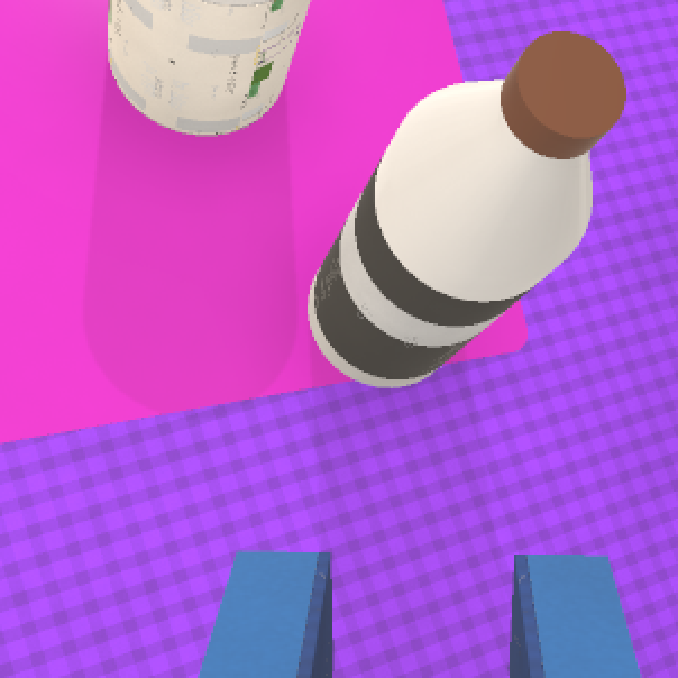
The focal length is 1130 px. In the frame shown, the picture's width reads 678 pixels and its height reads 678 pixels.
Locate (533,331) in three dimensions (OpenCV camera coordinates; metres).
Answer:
(0.085, -0.003, 0.492)

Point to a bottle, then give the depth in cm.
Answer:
(465,212), 32.0 cm

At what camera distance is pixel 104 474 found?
17.34 inches

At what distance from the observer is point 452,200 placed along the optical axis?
0.321 m

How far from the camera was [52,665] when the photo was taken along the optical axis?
1.375 ft

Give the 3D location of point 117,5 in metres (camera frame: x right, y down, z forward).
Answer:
(-0.080, -0.121, 0.424)

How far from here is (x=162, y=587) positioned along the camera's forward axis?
0.433 m

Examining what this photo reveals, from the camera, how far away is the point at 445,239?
0.329 meters

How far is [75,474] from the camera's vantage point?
438 mm

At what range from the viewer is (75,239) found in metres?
0.462

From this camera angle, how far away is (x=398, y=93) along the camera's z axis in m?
0.509
